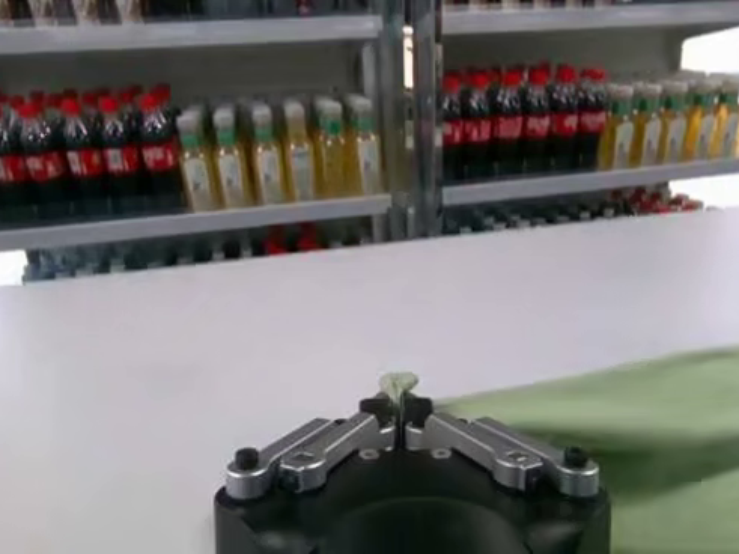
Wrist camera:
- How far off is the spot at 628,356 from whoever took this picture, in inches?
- 14.1 inches.
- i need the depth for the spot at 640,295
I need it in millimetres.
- 444 millimetres.
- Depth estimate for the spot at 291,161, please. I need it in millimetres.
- 1063 millimetres.
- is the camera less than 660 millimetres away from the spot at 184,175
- No.
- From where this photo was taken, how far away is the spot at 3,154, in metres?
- 0.945 metres.
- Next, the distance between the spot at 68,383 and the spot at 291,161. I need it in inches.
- 30.9 inches.
